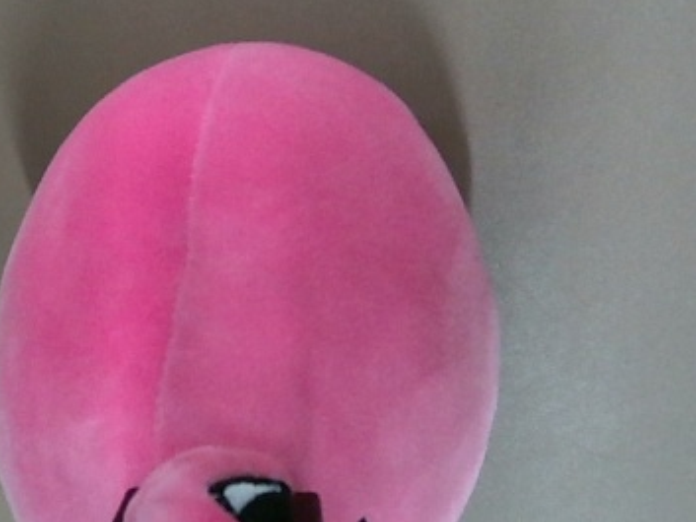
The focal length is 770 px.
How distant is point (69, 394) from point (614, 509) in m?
0.237

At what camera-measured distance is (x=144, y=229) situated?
0.157 m

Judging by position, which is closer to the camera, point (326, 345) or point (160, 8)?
point (326, 345)

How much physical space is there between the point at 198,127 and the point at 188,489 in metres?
0.079

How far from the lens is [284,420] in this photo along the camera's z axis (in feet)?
0.474

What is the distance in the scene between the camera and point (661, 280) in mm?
258

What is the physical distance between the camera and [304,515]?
0.474 feet

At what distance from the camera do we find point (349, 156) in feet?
0.557

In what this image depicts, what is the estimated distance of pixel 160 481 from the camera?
0.408 feet

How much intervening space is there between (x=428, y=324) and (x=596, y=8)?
0.108m

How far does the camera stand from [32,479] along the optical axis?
0.526ft

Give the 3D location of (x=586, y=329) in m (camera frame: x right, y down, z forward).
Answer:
(0.081, 0.024, 0.270)

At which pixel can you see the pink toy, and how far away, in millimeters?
[243, 312], 150 millimeters

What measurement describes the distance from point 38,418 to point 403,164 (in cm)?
9.9

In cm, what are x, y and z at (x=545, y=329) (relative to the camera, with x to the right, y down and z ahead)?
(6.7, 2.4, 27.2)

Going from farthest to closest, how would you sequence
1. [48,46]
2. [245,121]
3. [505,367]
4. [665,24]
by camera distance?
[505,367], [48,46], [665,24], [245,121]

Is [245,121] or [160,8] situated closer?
[245,121]

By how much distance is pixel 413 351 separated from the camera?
0.167 metres
